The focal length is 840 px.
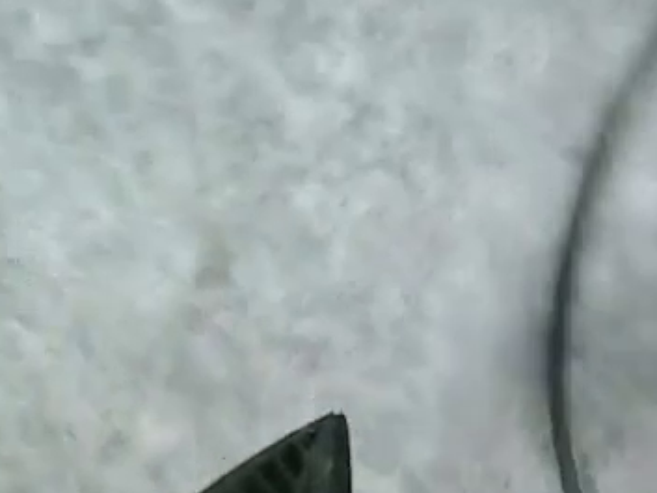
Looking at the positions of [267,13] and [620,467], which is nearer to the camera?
[267,13]

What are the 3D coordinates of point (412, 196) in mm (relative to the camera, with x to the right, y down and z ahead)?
(16, -10, 159)

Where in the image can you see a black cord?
[561, 348]

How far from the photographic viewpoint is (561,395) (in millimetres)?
169

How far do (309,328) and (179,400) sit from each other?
0.102 feet

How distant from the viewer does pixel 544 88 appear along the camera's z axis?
153mm

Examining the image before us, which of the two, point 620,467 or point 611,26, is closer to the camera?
point 611,26

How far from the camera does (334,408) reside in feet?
0.564

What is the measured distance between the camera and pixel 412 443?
0.174 m

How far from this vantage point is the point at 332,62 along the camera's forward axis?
0.502 ft

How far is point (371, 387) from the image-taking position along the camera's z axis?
0.170 meters

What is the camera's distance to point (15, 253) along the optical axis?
16.6cm

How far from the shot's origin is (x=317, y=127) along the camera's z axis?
0.156 m

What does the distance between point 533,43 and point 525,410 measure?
7.3 centimetres

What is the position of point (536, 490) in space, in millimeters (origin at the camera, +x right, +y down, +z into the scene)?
(45, 53, 176)

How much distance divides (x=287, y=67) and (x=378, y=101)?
1.7cm

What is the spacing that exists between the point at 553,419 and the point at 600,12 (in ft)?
0.266
